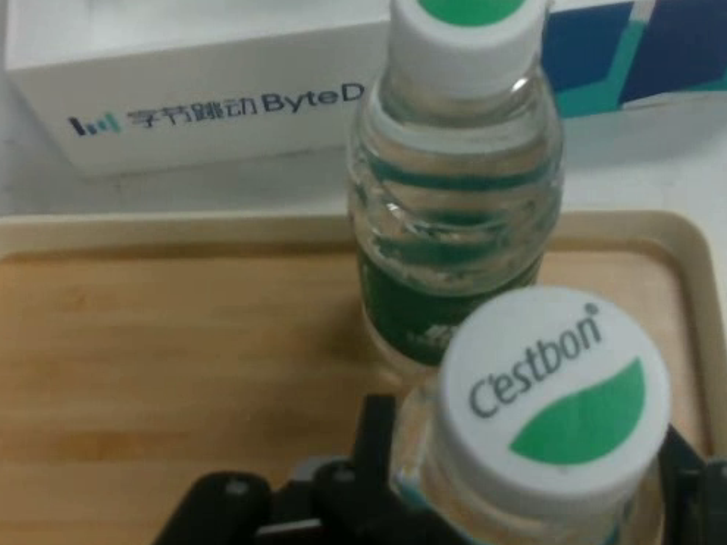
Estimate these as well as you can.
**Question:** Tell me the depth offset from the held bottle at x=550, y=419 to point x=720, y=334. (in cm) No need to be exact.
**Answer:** roughly 19 centimeters

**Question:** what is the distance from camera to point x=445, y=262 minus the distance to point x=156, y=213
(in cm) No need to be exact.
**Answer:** roughly -12 centimeters

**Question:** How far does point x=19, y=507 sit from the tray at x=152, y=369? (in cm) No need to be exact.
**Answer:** roughly 7 centimeters

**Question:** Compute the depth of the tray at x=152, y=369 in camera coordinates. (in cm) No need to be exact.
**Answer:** roughly 34 centimeters

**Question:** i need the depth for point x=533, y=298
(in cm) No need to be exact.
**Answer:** roughly 15 centimeters

